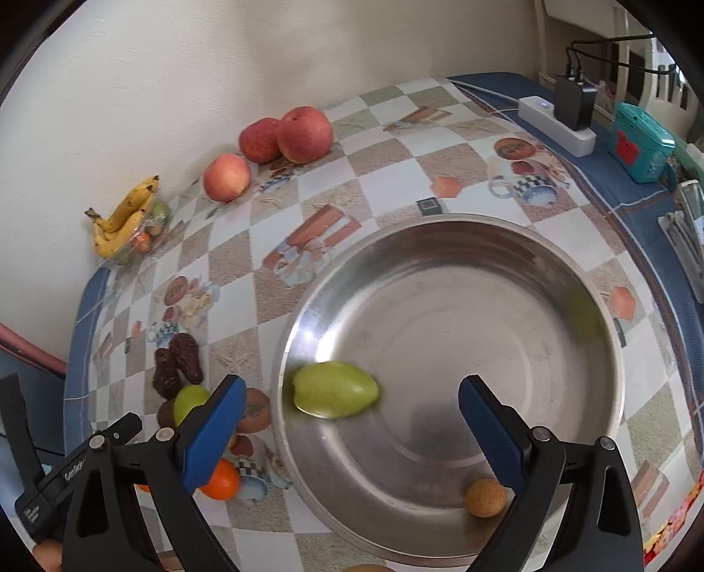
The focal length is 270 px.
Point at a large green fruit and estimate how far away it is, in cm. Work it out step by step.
Position in the image: (328, 390)
Opposite edges: (294, 394), (377, 383)
Size in pixels = √((377 - 294)² + (394 - 383)²) = 84 px
Real size ≈ 5.1 cm
Distance from the camera = focal length · real size / size in pixels = 270 · 5.1 / 84 = 16.4 cm
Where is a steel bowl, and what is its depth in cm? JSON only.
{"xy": [434, 300], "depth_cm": 18.7}
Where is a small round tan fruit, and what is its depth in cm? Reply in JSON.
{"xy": [485, 499], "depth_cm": 10.5}
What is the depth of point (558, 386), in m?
0.133
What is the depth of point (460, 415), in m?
0.151
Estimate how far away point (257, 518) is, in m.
0.153
